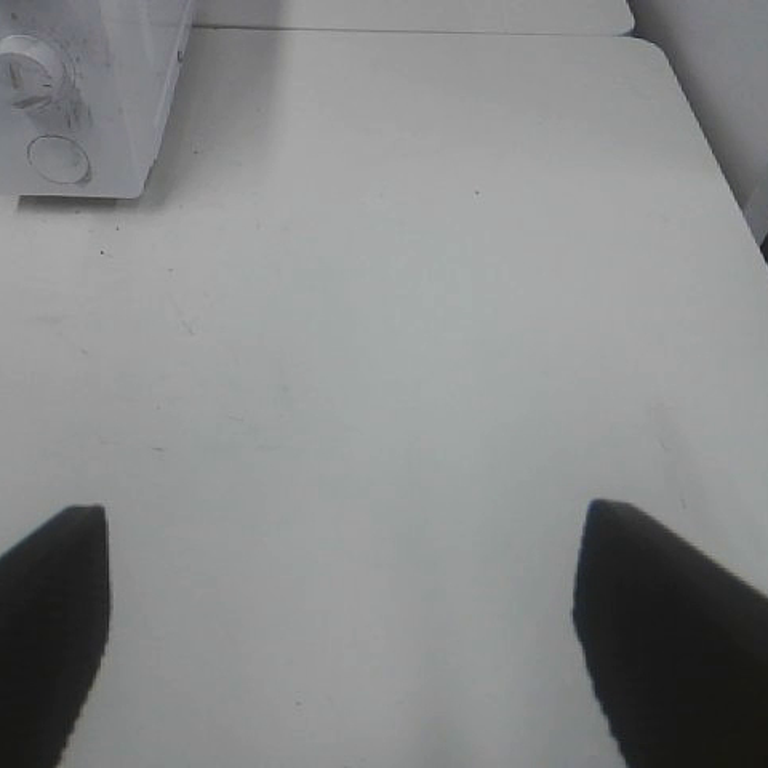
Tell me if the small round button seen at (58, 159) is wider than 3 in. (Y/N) N
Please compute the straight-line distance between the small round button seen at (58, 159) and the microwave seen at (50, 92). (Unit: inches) That's roughly 2.3 in.
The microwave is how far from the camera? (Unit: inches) Estimated at 17.3 in.
